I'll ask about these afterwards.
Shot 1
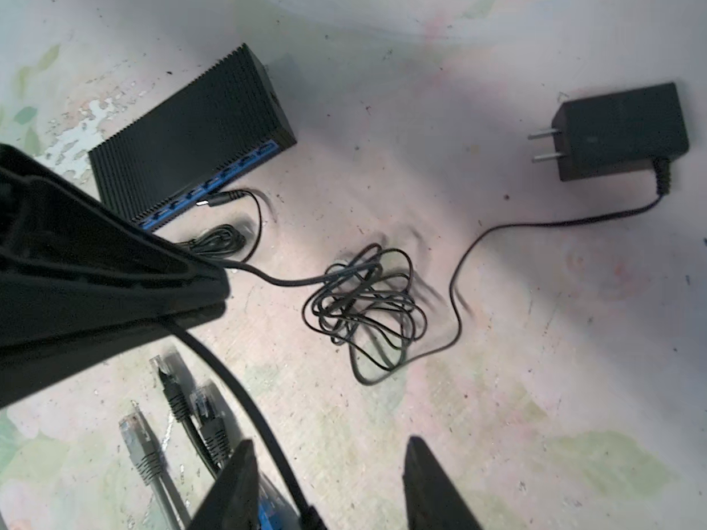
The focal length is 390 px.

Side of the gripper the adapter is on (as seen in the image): right
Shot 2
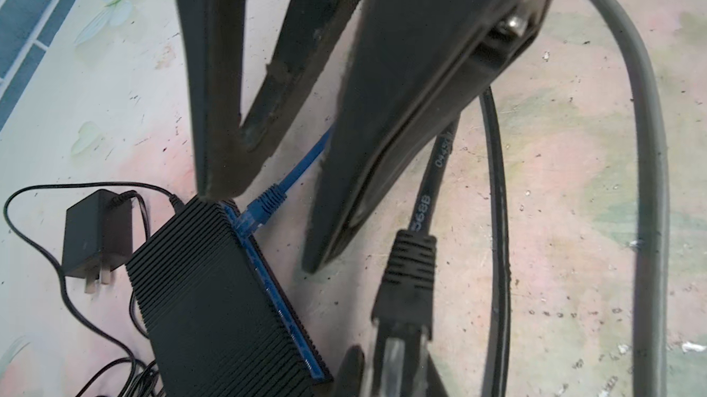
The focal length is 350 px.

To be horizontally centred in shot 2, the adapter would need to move right.
